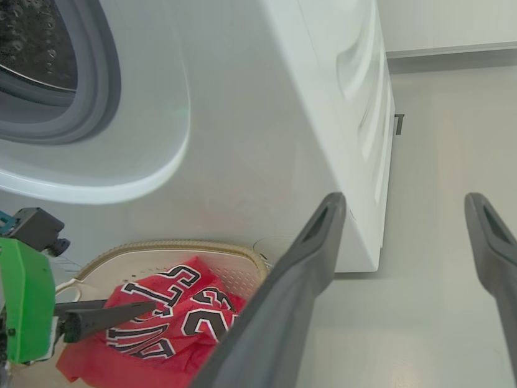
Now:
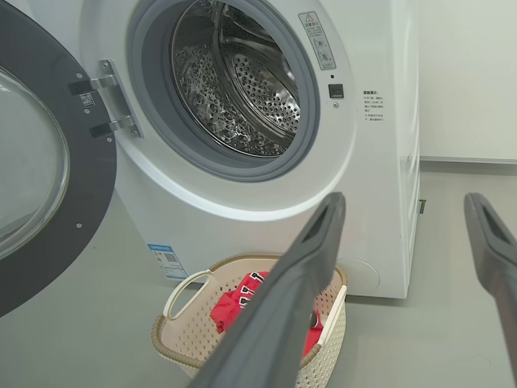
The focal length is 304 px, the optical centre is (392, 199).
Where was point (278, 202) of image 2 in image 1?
[127, 171]
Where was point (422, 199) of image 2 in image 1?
[398, 114]
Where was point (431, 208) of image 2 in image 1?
[409, 128]
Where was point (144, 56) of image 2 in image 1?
out of view
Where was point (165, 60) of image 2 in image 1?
out of view
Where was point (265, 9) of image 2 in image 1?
out of view
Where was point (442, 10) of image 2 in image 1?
out of view
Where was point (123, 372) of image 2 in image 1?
out of view
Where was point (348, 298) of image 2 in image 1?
hidden
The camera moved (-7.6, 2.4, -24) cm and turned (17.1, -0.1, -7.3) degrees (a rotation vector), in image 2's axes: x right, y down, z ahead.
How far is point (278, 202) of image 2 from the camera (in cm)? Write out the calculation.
In image 1: (127, 171)
Lens distortion: too large to triangulate
Depth ≈ 56.3 cm
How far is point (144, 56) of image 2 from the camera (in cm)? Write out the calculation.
In image 1: out of view, so can't triangulate
Depth ≈ 47.2 cm
